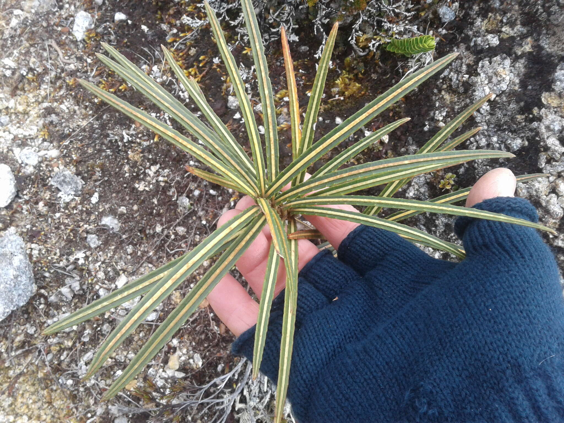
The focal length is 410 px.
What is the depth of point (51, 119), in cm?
28.8
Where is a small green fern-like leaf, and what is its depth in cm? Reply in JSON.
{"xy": [412, 45], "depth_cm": 21.9}
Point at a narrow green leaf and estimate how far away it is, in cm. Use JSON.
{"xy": [413, 206], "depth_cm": 16.9}
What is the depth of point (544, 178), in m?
0.226
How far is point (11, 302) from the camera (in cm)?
26.8
